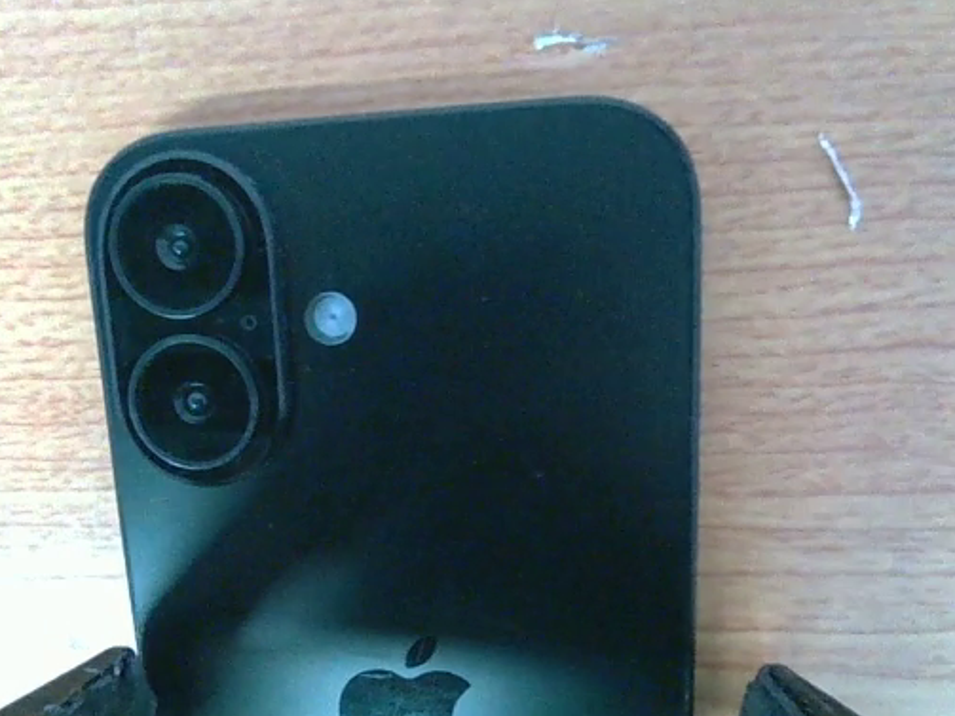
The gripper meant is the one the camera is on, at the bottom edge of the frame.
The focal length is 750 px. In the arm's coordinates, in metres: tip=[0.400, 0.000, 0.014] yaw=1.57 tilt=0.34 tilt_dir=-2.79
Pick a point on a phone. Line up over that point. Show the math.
Phone: at (397, 337)
Spot straight below the gripper: (449, 686)
Gap right in the picture: about -0.004 m
Gap up in the picture: about 0.044 m
Picture right, in the arm's axes = (cos(yaw), sin(yaw)) = (cos(1.57), sin(1.57)) = (0.001, 1.000)
Picture up, in the arm's axes = (-sin(yaw), cos(yaw)) = (-1.000, 0.001)
Move = gap right * picture right + gap up * picture up = -0.004 * (0.001, 1.000) + 0.044 * (-1.000, 0.001) = (-0.044, -0.004) m
Goal = tip + move = (0.400, 0.000) + (-0.044, -0.004) = (0.356, -0.004) m
Length of the move = sqrt((-0.044)^2 + (-0.004)^2) = 0.044 m
Lined up already (within 0.02 m)? 0.044 >= 0.02, so no
